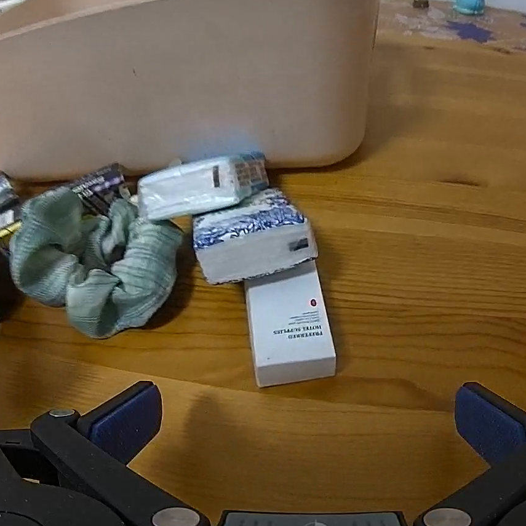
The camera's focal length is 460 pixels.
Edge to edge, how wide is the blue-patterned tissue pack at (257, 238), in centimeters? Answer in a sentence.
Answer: The span of the blue-patterned tissue pack at (257, 238) from edge to edge is 4.5 centimeters.
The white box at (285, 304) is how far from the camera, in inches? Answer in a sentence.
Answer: Along the camera's viewing axis, the white box at (285, 304) is 7.3 inches out.
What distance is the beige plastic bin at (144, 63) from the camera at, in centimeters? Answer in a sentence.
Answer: Seen from the camera, the beige plastic bin at (144, 63) lies at a depth of 20.3 centimeters.
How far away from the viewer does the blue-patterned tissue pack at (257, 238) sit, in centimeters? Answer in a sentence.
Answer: The blue-patterned tissue pack at (257, 238) is at a depth of 17.7 centimeters.
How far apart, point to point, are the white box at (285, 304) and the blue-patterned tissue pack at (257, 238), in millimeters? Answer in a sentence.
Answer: Going straight from the white box at (285, 304) to the blue-patterned tissue pack at (257, 238) covers 29 millimeters.
